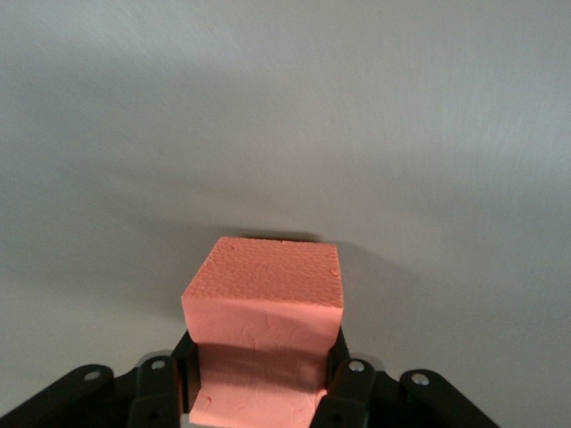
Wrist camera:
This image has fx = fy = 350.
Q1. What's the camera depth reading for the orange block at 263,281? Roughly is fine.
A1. approx. 5 inches

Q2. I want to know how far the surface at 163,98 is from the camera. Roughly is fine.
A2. approx. 7 inches

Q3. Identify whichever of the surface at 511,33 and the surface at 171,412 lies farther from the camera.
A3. the surface at 511,33

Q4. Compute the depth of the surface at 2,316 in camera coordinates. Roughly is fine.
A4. approx. 9 inches

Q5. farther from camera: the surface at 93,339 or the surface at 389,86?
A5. the surface at 93,339

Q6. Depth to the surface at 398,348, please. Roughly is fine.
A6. approx. 8 inches

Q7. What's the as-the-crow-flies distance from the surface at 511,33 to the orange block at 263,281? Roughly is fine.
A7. approx. 6 inches

